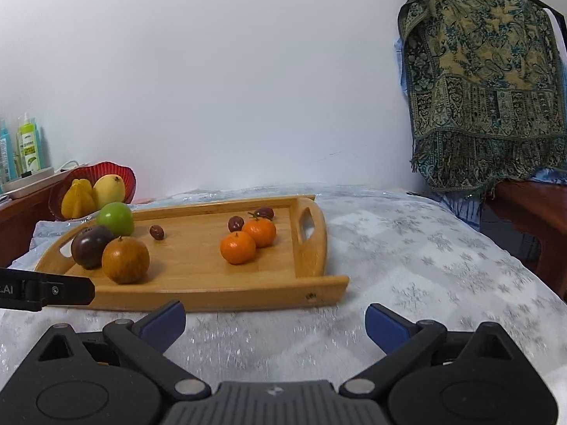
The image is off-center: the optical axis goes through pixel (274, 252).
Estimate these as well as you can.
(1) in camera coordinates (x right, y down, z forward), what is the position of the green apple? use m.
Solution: (-0.228, -0.024, 0.369)
